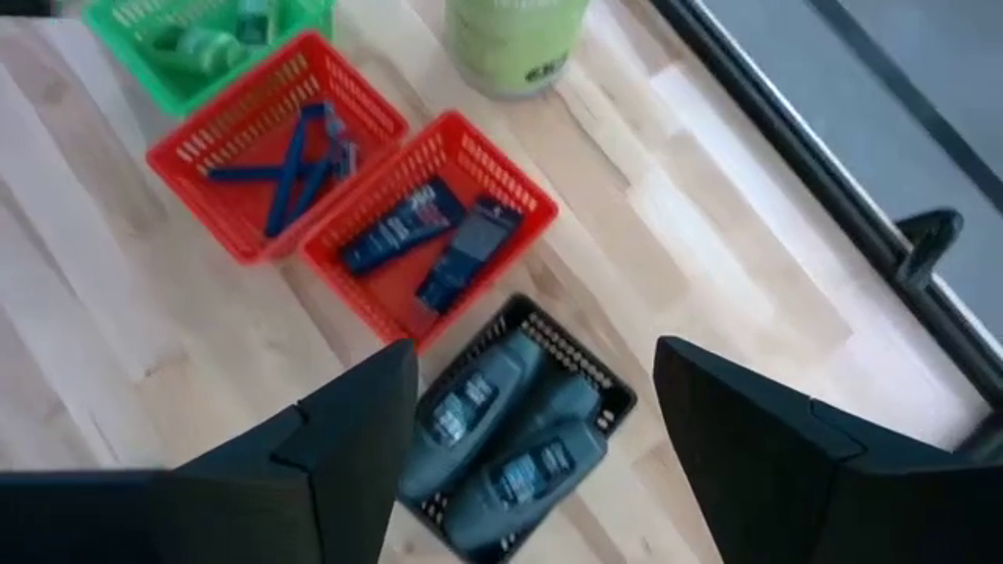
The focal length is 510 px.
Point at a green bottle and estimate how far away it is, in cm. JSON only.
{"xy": [510, 36], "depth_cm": 35.5}
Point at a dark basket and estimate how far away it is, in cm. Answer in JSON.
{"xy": [521, 314], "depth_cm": 36.3}
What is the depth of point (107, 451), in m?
0.366
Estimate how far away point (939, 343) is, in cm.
42.2
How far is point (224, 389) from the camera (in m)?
0.379
